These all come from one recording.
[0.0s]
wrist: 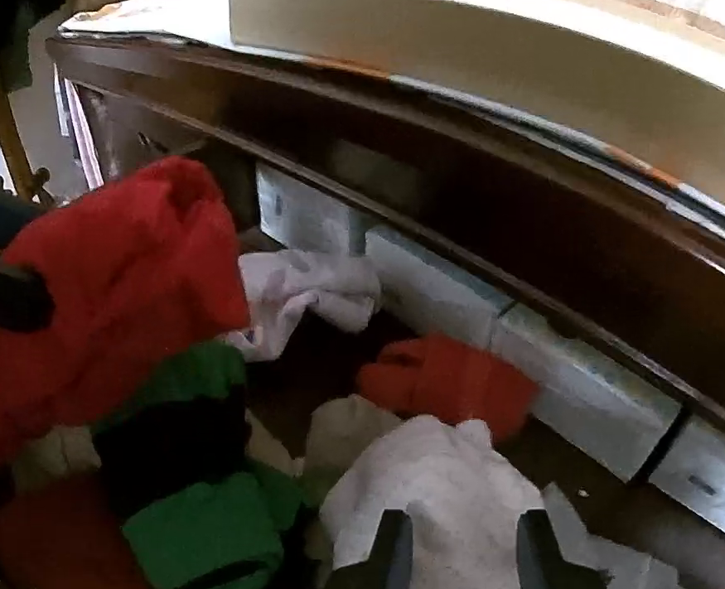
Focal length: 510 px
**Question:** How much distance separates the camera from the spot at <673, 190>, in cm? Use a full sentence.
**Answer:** The z-distance from the camera to the spot at <673, 190> is 10.9 cm.

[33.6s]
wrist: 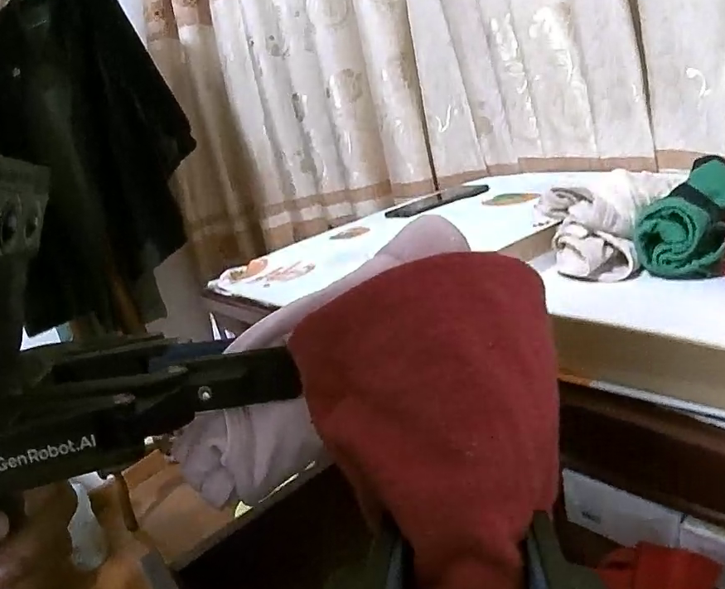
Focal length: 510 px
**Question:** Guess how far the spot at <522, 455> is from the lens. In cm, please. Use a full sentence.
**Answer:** From the lens, the spot at <522, 455> is about 10.0 cm away.

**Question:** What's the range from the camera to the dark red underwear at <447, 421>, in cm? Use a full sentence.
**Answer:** The camera's distance to the dark red underwear at <447, 421> comes out to 10.3 cm.

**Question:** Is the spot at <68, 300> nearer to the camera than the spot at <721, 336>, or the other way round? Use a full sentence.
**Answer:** Measured from the camera, the closer of the spot at <721, 336> and the spot at <68, 300> is the spot at <721, 336>.

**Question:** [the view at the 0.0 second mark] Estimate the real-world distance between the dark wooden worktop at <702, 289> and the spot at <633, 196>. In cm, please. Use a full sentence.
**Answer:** Going straight from the dark wooden worktop at <702, 289> to the spot at <633, 196> covers 2.9 cm.

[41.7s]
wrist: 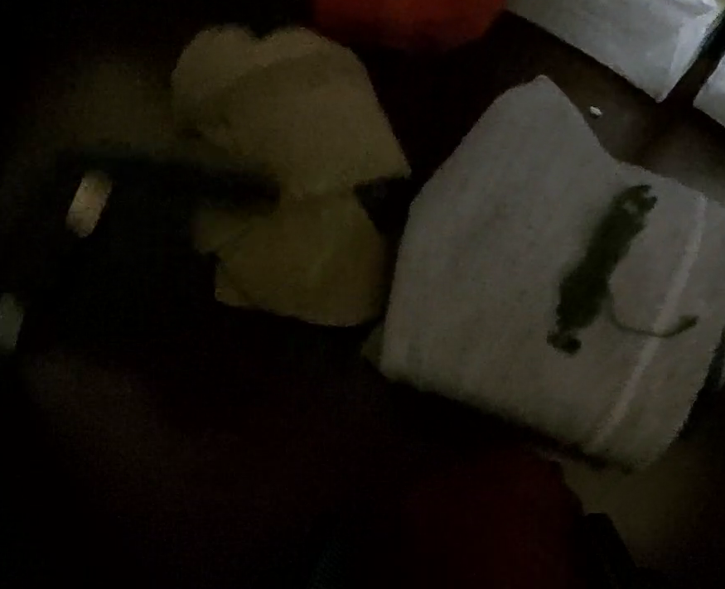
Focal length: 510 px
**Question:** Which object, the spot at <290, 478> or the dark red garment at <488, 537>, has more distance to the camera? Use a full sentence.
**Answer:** Of the spot at <290, 478> and the dark red garment at <488, 537>, the camera is farther from the spot at <290, 478>.

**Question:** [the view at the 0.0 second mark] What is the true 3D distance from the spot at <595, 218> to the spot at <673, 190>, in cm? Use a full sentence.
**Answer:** The actual distance between the spot at <595, 218> and the spot at <673, 190> is close to 2.2 cm.

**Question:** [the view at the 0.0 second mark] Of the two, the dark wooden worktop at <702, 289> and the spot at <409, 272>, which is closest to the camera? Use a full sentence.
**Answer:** Of the dark wooden worktop at <702, 289> and the spot at <409, 272>, the lower depth value goes to the dark wooden worktop at <702, 289>.

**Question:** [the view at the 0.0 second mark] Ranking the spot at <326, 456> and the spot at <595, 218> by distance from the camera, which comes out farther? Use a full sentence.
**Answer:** Ranking the spot at <326, 456> and the spot at <595, 218> by depth, the farther comes out as the spot at <326, 456>.

